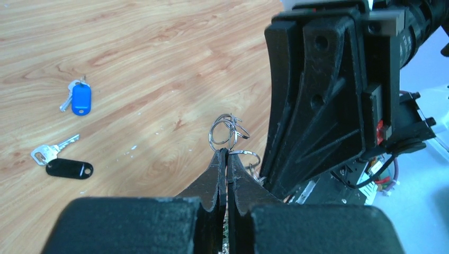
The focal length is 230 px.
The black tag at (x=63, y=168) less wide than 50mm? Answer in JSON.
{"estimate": true}

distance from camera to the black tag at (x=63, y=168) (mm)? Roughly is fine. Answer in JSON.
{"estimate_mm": 268}

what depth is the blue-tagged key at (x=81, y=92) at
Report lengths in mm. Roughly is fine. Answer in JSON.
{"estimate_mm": 316}

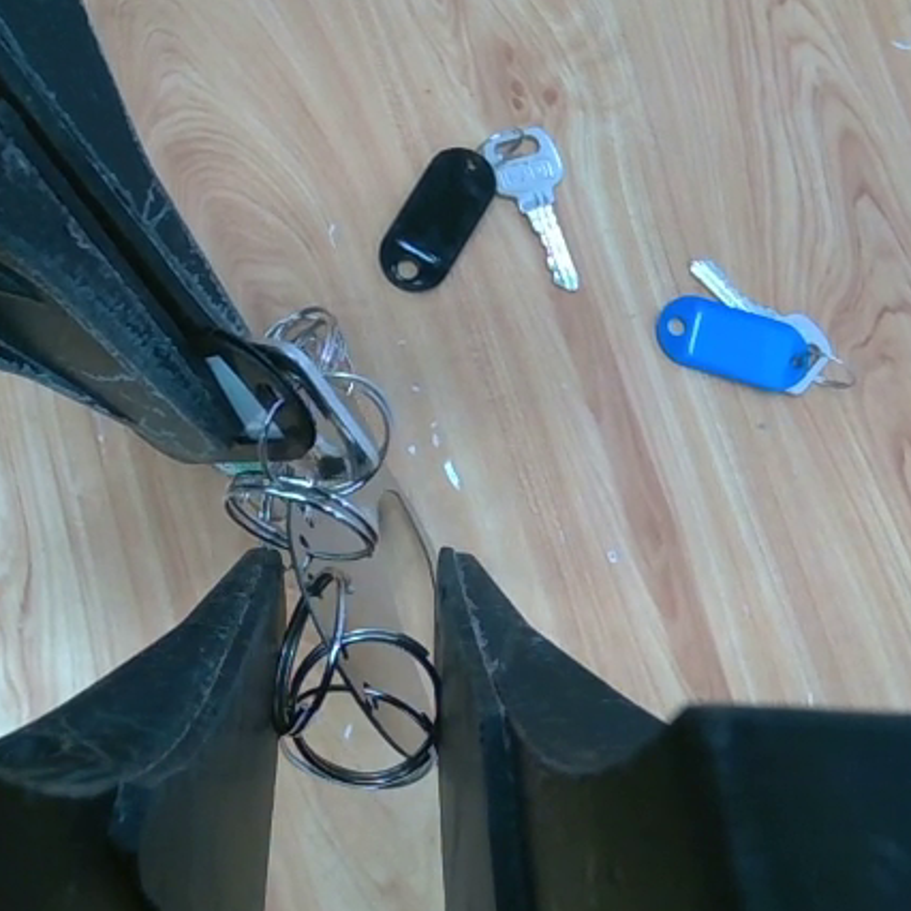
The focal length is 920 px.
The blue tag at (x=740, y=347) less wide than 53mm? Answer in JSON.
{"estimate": true}

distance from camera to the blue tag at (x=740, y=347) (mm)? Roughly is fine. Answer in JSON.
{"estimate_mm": 280}

